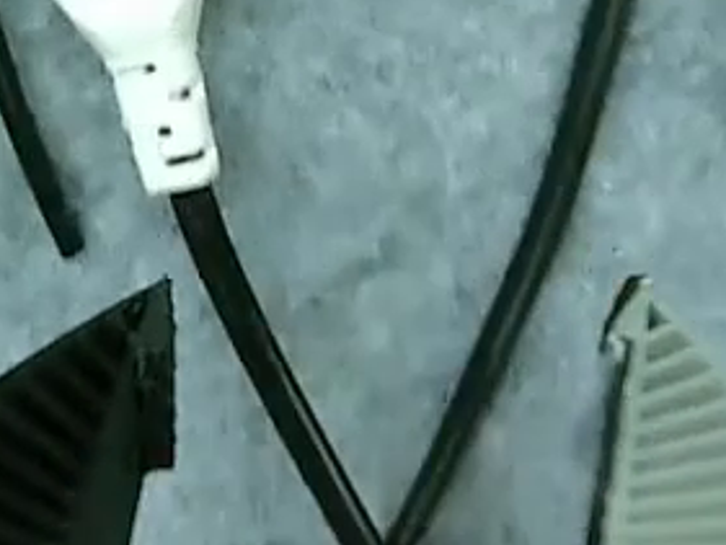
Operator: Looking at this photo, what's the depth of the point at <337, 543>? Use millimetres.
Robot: 173 millimetres
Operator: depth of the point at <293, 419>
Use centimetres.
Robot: 16.2 centimetres
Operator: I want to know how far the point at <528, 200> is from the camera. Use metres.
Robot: 0.152 metres
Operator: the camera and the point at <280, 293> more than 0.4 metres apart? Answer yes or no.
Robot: no
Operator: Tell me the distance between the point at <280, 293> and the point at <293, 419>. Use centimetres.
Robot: 1.8 centimetres
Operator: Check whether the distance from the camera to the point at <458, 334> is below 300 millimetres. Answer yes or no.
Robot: yes
